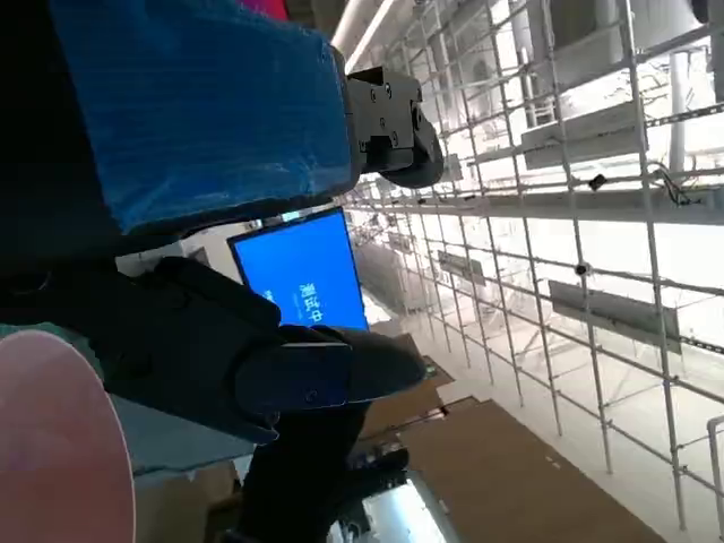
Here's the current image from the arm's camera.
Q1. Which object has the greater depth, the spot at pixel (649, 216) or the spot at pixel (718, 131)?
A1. the spot at pixel (649, 216)

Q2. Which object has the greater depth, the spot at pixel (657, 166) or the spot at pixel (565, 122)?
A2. the spot at pixel (565, 122)

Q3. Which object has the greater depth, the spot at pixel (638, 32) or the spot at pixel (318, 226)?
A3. the spot at pixel (638, 32)

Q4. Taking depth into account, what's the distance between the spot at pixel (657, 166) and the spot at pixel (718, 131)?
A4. 0.35 metres

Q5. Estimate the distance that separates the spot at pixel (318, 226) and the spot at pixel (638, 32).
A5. 2.24 metres

